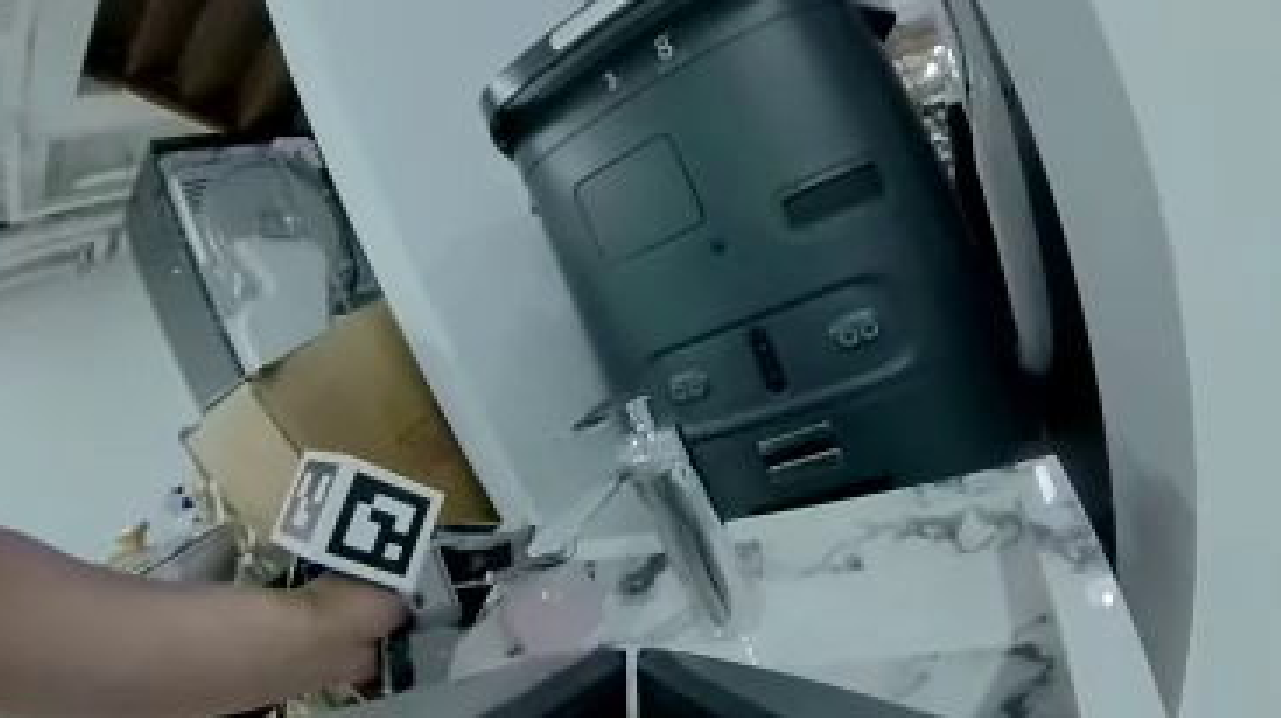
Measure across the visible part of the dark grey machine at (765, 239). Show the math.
Physical size ≈ 50.7 cm
Opposite edges: (590, 324), (937, 158)
Size in the image = √((937 - 590)² + (324 - 158)²) = 385 px
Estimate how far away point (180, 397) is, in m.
2.437
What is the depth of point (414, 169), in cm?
79.8
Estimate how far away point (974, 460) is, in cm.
59.1
